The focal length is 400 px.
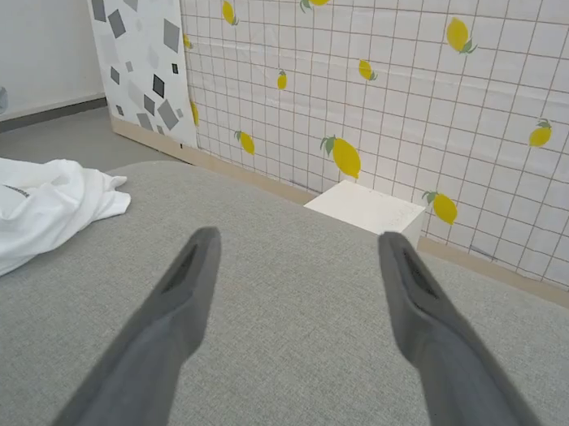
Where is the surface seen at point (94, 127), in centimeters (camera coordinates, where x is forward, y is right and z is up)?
(178.7, -85.6, 38.5)

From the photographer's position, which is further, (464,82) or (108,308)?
(464,82)

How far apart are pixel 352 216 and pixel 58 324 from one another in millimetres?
666

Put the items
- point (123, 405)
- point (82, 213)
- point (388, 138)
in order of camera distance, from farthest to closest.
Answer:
point (388, 138), point (82, 213), point (123, 405)

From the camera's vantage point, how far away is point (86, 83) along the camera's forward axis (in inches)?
76.88

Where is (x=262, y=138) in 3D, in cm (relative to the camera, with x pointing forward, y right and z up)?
(116.5, -6.5, 21.8)

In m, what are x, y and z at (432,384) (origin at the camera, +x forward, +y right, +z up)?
(0.076, 0.028, -0.032)

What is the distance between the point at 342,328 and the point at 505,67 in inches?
25.10

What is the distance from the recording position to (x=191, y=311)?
0.08 m

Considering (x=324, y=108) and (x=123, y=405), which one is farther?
(x=324, y=108)

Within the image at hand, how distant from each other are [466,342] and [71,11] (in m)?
2.18

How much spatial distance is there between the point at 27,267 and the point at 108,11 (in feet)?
4.31

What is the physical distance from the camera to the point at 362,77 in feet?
2.90

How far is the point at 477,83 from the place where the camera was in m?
0.74

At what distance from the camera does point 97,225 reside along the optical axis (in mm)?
423

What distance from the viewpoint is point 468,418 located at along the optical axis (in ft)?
0.21

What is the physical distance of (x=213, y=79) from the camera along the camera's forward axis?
119.0 cm

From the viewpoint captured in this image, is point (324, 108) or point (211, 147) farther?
point (211, 147)

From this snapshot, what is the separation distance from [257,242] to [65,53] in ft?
6.24

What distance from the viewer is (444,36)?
2.451 feet

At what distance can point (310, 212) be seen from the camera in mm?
485

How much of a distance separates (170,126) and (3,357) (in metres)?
1.24

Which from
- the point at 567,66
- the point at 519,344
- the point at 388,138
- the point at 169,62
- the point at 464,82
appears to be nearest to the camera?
the point at 519,344
